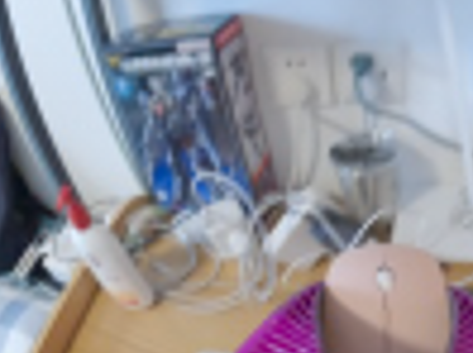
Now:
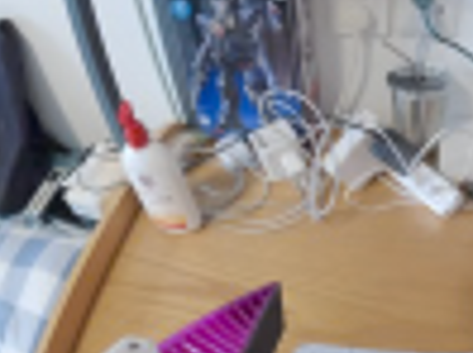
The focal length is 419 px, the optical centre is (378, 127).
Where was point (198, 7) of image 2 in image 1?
[139, 85]
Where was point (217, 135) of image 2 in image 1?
[174, 211]
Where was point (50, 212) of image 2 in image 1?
[35, 274]
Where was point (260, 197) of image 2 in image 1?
[211, 276]
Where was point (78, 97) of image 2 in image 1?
hidden
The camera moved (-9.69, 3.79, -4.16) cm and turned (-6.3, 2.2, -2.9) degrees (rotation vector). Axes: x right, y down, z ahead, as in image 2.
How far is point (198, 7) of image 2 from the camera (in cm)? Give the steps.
Same point in image 1: (139, 85)
Lens distortion: too large to triangulate
Depth ≈ 52.6 cm
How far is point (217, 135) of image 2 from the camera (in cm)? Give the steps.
Same point in image 1: (174, 211)
Lens distortion: too large to triangulate
Depth ≈ 66.8 cm
